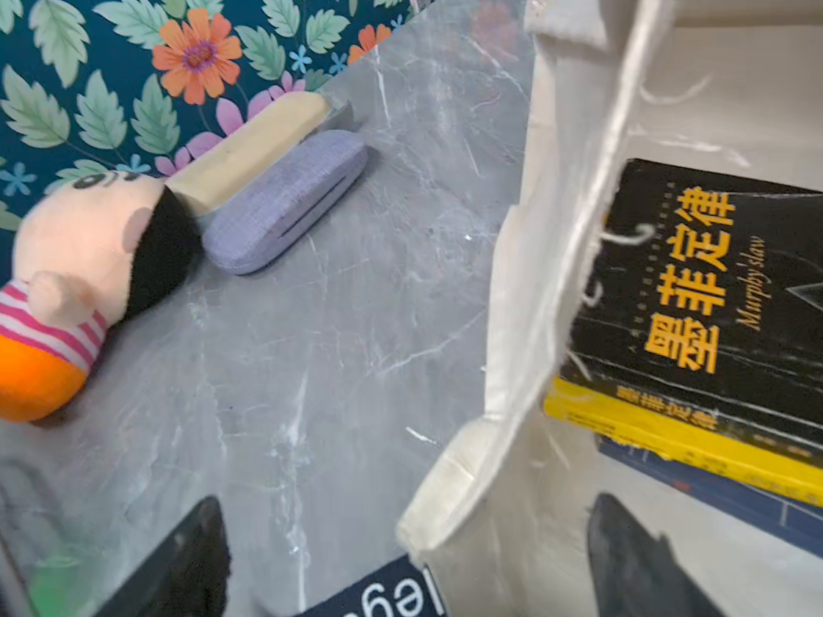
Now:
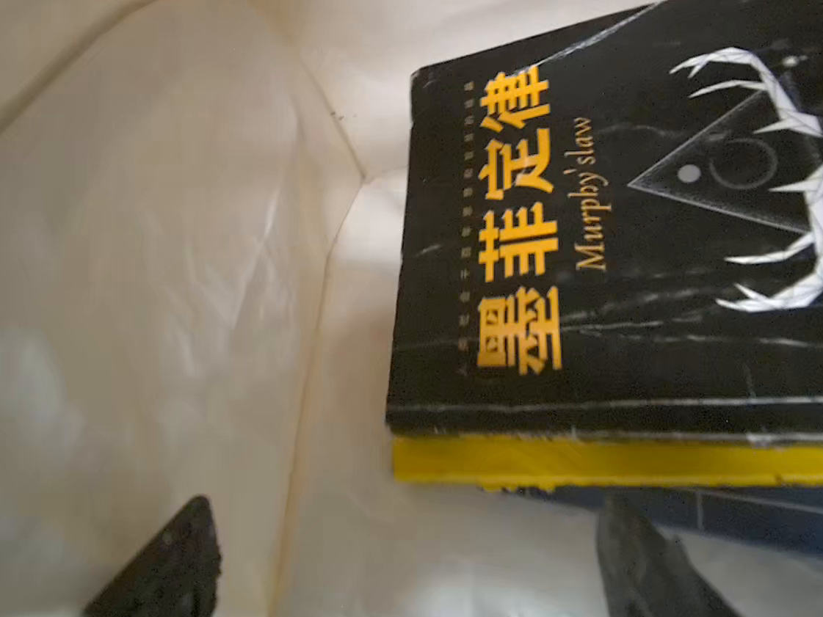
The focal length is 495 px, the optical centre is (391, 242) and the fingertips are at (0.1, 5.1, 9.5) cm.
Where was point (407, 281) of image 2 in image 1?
[595, 281]
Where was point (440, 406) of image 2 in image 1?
[609, 362]
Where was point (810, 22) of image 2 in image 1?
out of view
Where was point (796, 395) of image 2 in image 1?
out of view
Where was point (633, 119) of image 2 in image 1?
[799, 253]
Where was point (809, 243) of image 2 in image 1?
out of view
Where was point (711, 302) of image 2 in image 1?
out of view
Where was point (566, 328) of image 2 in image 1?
[722, 352]
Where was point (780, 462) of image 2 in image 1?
out of view
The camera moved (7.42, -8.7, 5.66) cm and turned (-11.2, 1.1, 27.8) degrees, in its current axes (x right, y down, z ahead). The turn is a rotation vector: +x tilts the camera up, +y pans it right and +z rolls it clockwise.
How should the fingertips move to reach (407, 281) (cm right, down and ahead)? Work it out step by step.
Same point in image 1: (595, 281)
Lens distortion: small
Corrected for the turn = (595, 281) rotated by (11.2, -1.1, -27.8) degrees = (560, 88)
Shift in y = 88 - 281 = -193 px
Pixels from centre = 88 - 242 = -154 px
Depth = (focal length * move down - pixels from centre * move ahead) / shift = (495 * (-8.7) - (-154) * 5.66) / (-193) = (-4306.5 - (-871.64)) / (-193) = -3434.86 / (-193) = 17.8 cm
Right of the camera = (x - centre x) * depth / focal length = (407 - 391) * 17.8 / 495 = 0.6 cm
Down from the camera = (y - centre y) * depth / focal length = (281 - 242) * 17.8 / 495 = 1.4 cm
From the fingertips = (right, down, depth) - fingertips = (0.6, 1.4, 17.8) - (0.1, 5.1, 9.5) = (0.5, -3.7, 8.3) cm
Between the fingers? no
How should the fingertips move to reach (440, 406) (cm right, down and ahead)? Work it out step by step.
Same point in image 1: (609, 362)
Lens distortion: small
Corrected for the turn = (609, 362) rotated by (11.2, -1.1, -27.8) degrees = (604, 156)
Shift in y = 156 - 406 = -250 px
Pixels from centre = 156 - 242 = -86 px
Depth = (focal length * move down - pixels from centre * move ahead) / shift = (495 * (-8.7) - (-86) * 5.66) / (-250) = (-4306.5 - (-486.76)) / (-250) = -3819.74 / (-250) = 15.3 cm
Right of the camera ≈ 1.5 cm
Down from the camera ≈ 4.7 cm
From the fingertips = (right, down, depth) - fingertips = (1.5, 4.7, 15.3) - (0.1, 5.1, 9.5) = (1.4, -0.4, 5.8) cm
Between the fingers? no
